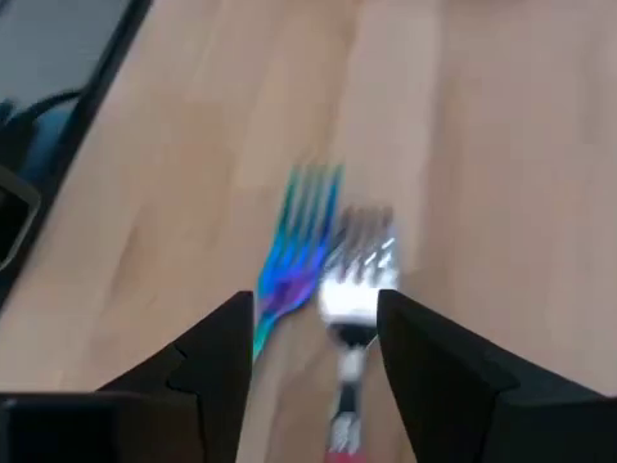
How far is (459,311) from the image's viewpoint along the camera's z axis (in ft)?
0.513

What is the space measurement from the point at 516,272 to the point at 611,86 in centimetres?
9.8

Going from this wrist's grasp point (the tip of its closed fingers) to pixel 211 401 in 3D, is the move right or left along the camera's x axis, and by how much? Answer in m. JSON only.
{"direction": "left", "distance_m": 0.018}

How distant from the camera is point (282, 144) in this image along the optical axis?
203 mm

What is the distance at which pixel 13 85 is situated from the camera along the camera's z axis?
25.9 cm

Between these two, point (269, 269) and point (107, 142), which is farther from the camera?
point (107, 142)

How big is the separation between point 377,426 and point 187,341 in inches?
3.81

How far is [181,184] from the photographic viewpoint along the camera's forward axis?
203 millimetres

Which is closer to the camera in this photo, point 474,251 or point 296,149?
point 474,251

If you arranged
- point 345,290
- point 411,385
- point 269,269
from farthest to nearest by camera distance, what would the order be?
point 269,269 → point 345,290 → point 411,385

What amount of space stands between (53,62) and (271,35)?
148mm

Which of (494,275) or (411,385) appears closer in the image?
(411,385)

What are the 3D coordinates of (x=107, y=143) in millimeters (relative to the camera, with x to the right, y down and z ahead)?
(-112, -49, 224)

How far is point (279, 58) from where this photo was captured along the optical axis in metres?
0.229

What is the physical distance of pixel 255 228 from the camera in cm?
18.5

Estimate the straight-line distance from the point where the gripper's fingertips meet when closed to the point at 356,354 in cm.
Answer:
4.6

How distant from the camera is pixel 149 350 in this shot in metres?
0.168

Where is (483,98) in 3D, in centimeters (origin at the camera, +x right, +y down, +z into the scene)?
(8.0, -6.1, 19.6)

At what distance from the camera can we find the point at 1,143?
0.235 meters

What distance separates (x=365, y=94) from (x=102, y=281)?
0.507ft

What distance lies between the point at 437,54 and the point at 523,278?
11.9 cm

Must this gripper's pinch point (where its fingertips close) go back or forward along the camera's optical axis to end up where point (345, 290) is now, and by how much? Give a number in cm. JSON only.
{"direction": "forward", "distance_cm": 4.1}

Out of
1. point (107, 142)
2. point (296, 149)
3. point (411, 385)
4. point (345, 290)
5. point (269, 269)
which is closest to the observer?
point (411, 385)

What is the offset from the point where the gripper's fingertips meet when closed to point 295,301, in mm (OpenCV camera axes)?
(-9, 9, 56)

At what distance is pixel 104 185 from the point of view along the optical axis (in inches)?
8.29

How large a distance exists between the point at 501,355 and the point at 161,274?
0.487ft

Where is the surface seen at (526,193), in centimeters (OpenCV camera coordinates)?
(8.7, -1.5, 17.2)
